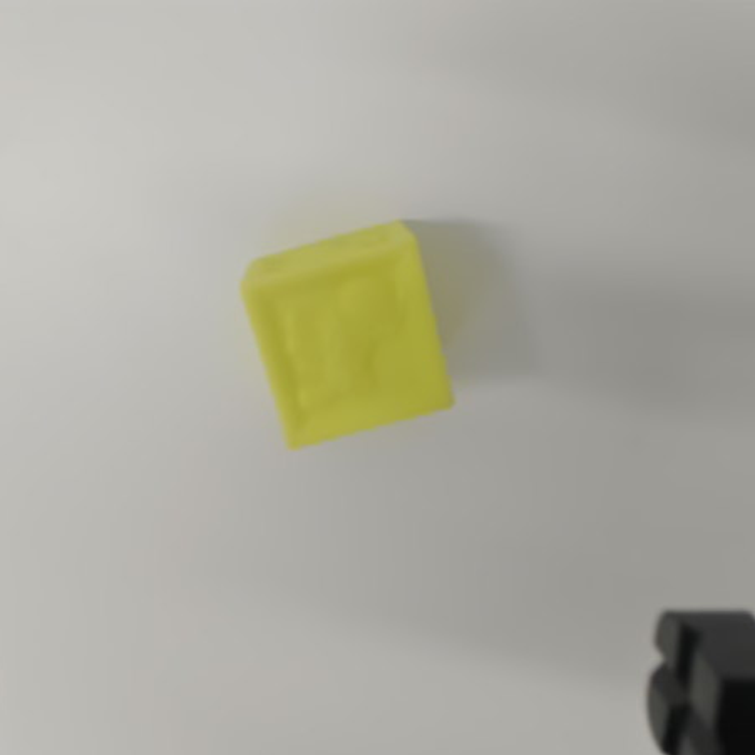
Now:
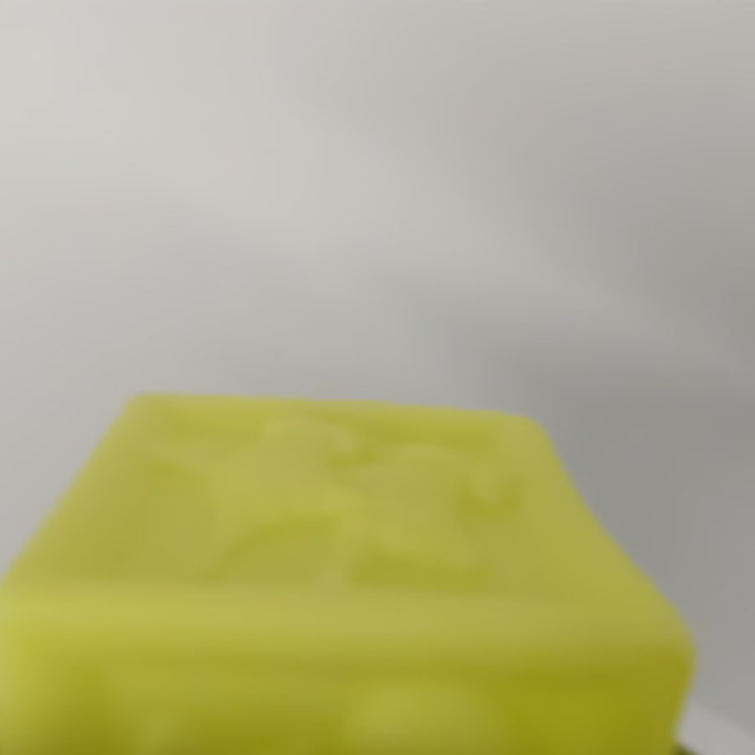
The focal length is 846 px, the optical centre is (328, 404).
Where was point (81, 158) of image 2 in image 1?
[117, 210]
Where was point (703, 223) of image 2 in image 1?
[594, 97]
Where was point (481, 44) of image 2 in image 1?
[378, 24]
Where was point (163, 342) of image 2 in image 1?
[218, 326]
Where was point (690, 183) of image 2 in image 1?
[572, 70]
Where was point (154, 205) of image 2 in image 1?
[180, 226]
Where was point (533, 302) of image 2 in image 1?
[484, 202]
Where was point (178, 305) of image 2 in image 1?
[220, 295]
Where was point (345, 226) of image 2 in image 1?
[323, 194]
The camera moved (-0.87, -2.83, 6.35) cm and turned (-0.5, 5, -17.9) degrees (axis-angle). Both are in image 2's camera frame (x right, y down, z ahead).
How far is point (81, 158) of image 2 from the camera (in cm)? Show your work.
Match in image 1: (117, 210)
Lens distortion: small
Without the rotation = (117, 210) rotated by (0.5, -5, 17.9) degrees = (111, 129)
Disparity in x = 111 - 81 = 30 px
Pixels from centre = 111 - 328 = -217 px
Depth = (focal length * move right - pixels from centre * move ahead) / disparity = (846 * (-0.87) - (-217) * 6.35) / 30 = (-736.02 - (-1377.95)) / 30 = 641.93 / 30 = 21.4 cm
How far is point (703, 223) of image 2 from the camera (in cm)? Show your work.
Match in image 1: (594, 97)
Lens distortion: small
Without the rotation = (594, 97) rotated by (0.5, -5, 17.9) degrees = (596, 180)
Disparity in x = 596 - 703 = -107 px
Pixels from centre = 596 - 328 = 268 px
Depth = (focal length * move right - pixels from centre * move ahead) / disparity = (846 * (-0.87) - 268 * 6.35) / (-107) = (-736.02 - 1701.8) / (-107) = -2437.82 / (-107) = 22.8 cm
